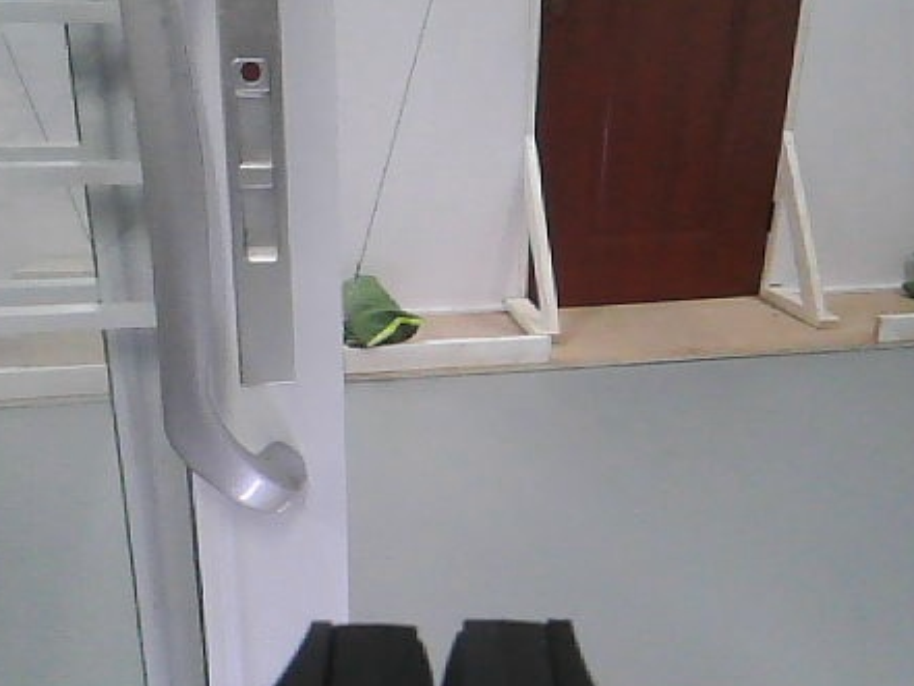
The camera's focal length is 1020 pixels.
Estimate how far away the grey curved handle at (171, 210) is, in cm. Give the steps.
Actual span ≈ 21.7 cm
Opposite edges: (124, 35), (251, 507)
Apparent span = √((251 − 124)² + (507 − 35)²) = 489 px
Distance from the camera = focal length × actual span ÷ apparent span = 1020 × 21.7 ÷ 489 = 45.3 cm
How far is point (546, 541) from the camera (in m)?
2.042
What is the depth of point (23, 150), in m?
0.456
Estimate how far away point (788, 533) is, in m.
2.124
